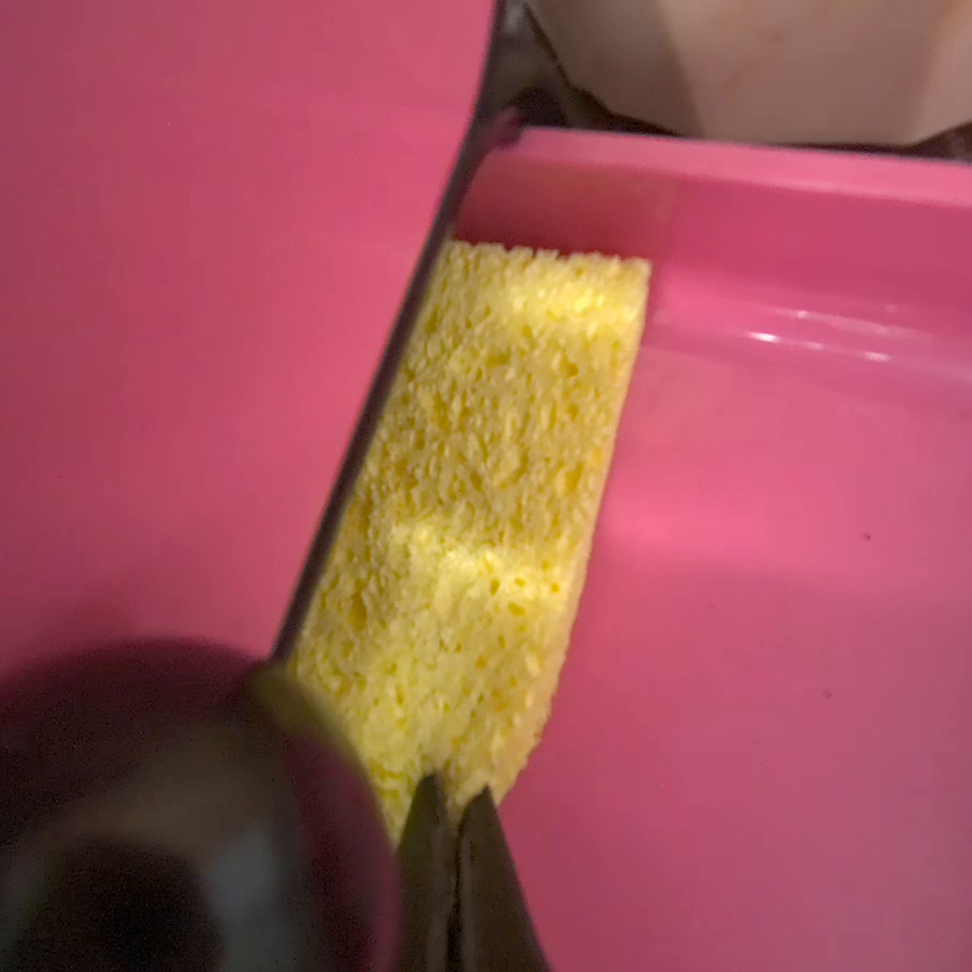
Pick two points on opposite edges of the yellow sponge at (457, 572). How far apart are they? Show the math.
Actual size ≈ 9.2 cm
Edge pixels: (381, 803), (563, 258)
Size in the image = sqrt((563 - 381)^2 + (803 - 258)^2) = 575 px
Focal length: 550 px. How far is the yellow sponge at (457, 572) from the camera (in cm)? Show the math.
Depth = focal length * actual size / size in the image = 550 * 9.2 / 575 = 8.8 cm
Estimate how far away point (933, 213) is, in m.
0.070
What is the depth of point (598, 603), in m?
0.100
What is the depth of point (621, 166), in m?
0.079
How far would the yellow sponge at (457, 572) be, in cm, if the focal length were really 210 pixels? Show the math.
Depth = focal length * actual size / size in the image = 210 * 9.2 / 575 = 3.4 cm
